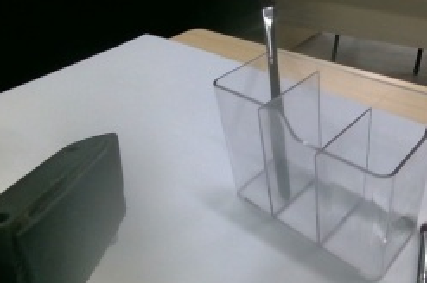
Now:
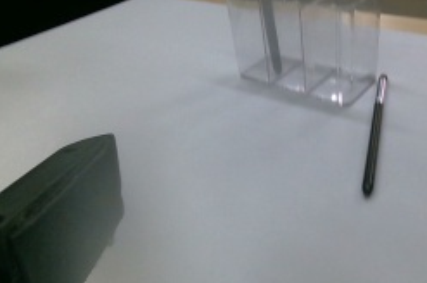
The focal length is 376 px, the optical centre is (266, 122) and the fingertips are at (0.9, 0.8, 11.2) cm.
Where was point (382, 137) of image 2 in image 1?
out of view
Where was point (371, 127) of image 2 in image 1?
out of view
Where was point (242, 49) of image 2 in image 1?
[238, 150]
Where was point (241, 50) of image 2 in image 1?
[236, 153]
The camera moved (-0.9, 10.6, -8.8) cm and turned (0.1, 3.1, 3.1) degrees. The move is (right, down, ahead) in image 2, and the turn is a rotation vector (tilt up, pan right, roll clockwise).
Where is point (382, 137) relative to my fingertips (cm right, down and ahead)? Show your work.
Same point in image 1: out of view, so can't triangulate
Estimated depth ≈ 28.0 cm
Right of the camera = (x - centre x) · depth / focal length = (382 - 266) · 28.0 / 376 = 8.6 cm
Down from the camera = (y - centre y) · depth / focal length = (137 - 122) · 28.0 / 376 = 1.1 cm
From the fingertips = (right, down, depth) - fingertips = (8.6, 1.1, 28.0) - (0.9, 0.8, 11.2) = (7.7, 0.3, 16.8) cm
Between the fingers? no
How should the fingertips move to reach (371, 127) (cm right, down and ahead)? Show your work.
Same point in image 1: out of view, so can't triangulate
Estimated depth ≈ 28.5 cm
Right of the camera = (x - centre x) · depth / focal length = (371 - 266) · 28.5 / 376 = 8.0 cm
Down from the camera = (y - centre y) · depth / focal length = (127 - 122) · 28.5 / 376 = 0.4 cm
From the fingertips = (right, down, depth) - fingertips = (8.0, 0.4, 28.5) - (0.9, 0.8, 11.2) = (7.1, -0.4, 17.3) cm
Between the fingers? no
